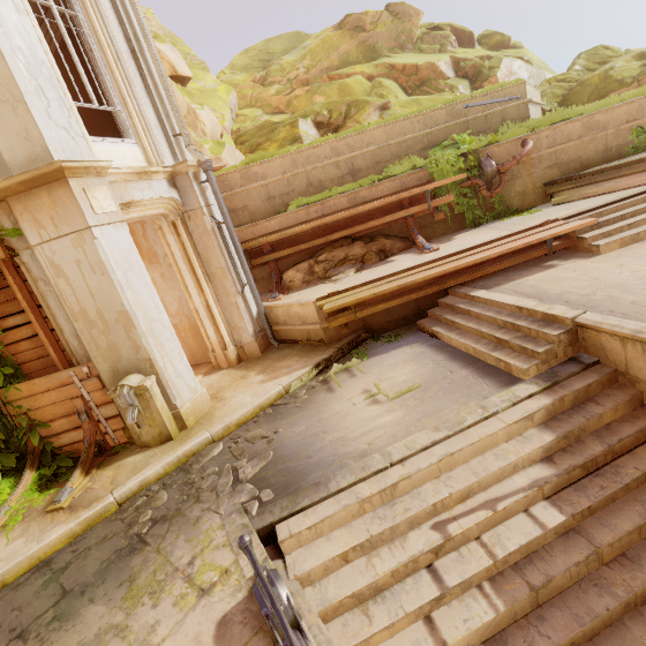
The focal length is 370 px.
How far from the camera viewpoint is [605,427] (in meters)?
4.49

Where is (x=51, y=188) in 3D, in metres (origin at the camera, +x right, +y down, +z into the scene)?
(-3.93, -1.96, 5.36)

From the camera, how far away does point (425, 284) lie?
8.03 m

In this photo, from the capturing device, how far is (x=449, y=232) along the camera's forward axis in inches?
407

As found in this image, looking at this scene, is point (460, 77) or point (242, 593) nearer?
point (242, 593)

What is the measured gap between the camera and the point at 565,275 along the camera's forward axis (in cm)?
668

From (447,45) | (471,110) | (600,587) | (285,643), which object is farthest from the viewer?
(447,45)

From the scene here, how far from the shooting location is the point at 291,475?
16.0 ft

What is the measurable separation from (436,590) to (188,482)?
346 cm

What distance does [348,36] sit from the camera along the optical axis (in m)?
19.9

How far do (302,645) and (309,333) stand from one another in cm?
600

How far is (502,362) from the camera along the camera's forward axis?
5.47 m

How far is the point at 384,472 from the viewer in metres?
4.46

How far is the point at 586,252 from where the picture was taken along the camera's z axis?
743cm

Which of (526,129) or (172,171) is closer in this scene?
(172,171)

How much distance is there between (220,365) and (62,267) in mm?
4050

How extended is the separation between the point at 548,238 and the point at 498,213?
3.42 m

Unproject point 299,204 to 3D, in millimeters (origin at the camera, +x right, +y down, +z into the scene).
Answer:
(-681, -3474, 10652)

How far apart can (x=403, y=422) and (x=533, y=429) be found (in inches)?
63.1

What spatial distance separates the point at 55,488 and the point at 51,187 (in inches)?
182

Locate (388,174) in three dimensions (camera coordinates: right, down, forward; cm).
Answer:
(183, -416, 1010)

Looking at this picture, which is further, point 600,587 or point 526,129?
point 526,129

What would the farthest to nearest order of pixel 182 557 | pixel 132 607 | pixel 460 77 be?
pixel 460 77 → pixel 182 557 → pixel 132 607
